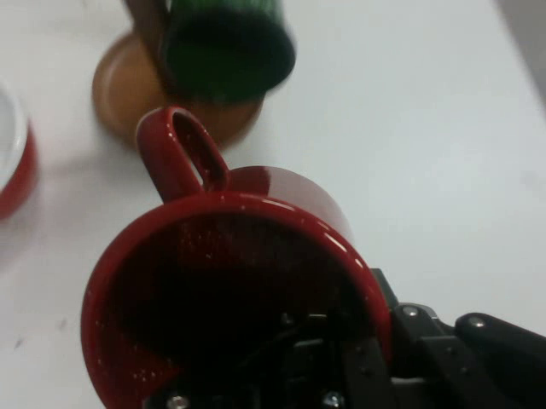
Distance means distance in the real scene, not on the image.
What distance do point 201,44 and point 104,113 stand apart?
13.6 centimetres

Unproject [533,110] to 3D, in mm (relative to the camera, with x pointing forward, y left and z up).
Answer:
(408, -203, 73)

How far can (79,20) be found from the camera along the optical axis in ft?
1.612

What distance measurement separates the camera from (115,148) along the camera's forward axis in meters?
0.435

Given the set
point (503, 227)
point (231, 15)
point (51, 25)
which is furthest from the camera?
point (51, 25)

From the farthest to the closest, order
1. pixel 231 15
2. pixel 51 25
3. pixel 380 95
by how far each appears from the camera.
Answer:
pixel 51 25, pixel 380 95, pixel 231 15

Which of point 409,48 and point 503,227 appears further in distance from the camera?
point 409,48

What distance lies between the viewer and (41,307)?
0.392m

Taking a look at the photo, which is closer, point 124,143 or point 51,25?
point 124,143

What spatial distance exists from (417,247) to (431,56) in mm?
168

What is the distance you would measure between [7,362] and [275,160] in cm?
25.0

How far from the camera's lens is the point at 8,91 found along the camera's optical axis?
38.8 cm

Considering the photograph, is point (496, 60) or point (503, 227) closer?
point (503, 227)

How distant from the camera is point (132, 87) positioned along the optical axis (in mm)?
443

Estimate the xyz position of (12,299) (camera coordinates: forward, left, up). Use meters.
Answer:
(0.396, 0.198, -0.073)

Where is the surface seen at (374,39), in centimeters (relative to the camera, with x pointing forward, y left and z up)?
(44.8, -8.7, 14.2)

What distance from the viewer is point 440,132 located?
409 millimetres

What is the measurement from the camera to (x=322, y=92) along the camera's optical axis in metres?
0.434

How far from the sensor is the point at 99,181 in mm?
425

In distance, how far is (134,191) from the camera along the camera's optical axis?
41.8 centimetres

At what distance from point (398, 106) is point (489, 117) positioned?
0.229ft

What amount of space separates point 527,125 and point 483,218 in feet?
0.284

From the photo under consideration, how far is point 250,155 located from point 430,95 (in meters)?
0.154
